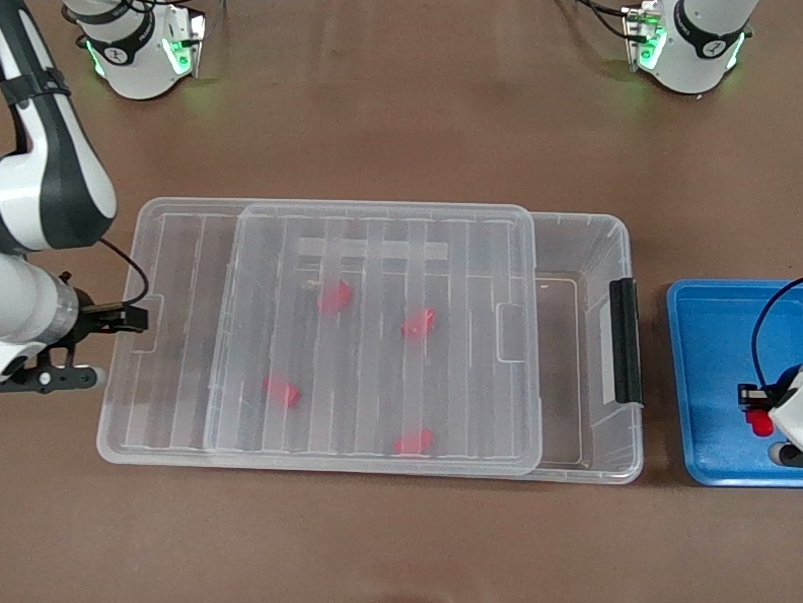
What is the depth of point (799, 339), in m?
1.106
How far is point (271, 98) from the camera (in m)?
1.302
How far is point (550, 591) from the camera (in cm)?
98.0
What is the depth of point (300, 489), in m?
1.042
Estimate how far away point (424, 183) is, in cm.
123.1
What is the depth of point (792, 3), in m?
1.366
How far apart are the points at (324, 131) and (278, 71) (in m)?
0.170
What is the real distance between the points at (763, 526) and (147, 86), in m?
1.309
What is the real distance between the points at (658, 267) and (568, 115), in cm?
34.3
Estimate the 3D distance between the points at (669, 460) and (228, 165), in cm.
92.3
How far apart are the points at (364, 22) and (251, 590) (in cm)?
106.4
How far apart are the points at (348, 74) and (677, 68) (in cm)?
62.4
